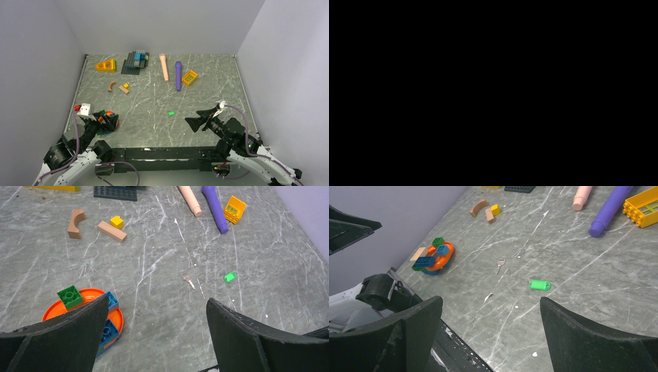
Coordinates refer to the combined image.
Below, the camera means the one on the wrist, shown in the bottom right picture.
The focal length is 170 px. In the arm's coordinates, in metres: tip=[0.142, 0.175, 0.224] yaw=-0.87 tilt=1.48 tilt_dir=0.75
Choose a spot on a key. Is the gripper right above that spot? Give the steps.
Key: at (500, 266)
Going straight down, the gripper lands at: (546, 347)
Offset right in the picture: about -0.092 m
Offset up in the picture: about 0.223 m
Picture right, in the arm's axes = (cos(yaw), sin(yaw)) = (cos(-0.87), sin(-0.87)) = (0.645, -0.764)
Picture up, in the arm's axes = (-sin(yaw), cos(yaw)) = (0.764, 0.645)
Move = offset right * picture right + offset up * picture up = -0.092 * (0.645, -0.764) + 0.223 * (0.764, 0.645) = (0.111, 0.214) m
Goal = tip + move = (0.142, 0.175) + (0.111, 0.214) = (0.253, 0.389) m
Distance to move = sqrt(0.111^2 + 0.214^2) = 0.241 m
Lined up (within 0.02 m)? 0.241 >= 0.02, so no
